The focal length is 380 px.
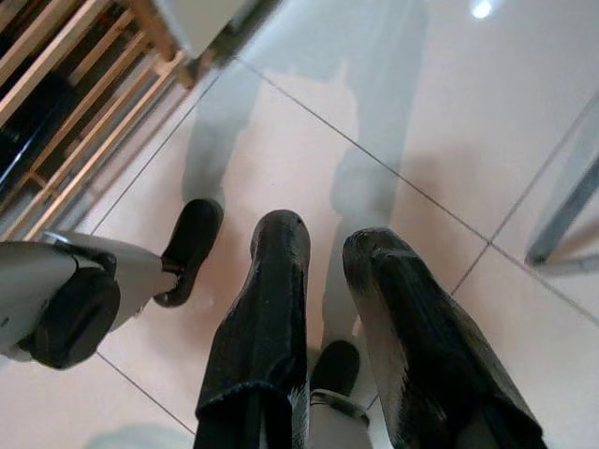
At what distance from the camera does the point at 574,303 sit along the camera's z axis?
0.596m

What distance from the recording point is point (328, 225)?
0.656 meters

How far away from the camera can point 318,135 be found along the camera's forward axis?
2.195 ft

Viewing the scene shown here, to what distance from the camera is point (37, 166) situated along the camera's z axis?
59.3cm

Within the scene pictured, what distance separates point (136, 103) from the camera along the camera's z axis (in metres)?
0.623

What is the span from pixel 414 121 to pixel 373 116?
0.228ft

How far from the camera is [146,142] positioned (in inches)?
26.86

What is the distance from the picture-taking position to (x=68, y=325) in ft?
0.983

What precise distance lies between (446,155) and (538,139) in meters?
0.148

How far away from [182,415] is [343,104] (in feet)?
1.980

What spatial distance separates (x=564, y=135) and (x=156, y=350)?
77.4 centimetres

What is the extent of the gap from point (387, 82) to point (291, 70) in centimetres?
17.3

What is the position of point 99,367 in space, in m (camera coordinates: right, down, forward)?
(-0.353, 0.259, 0.666)

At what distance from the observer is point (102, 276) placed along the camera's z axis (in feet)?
1.108

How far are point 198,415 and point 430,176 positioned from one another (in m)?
0.641

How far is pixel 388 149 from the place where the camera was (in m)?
0.656

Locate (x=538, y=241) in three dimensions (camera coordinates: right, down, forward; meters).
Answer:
(0.387, 0.035, 0.613)

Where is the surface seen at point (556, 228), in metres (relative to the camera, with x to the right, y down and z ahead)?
(0.415, 0.014, 0.610)
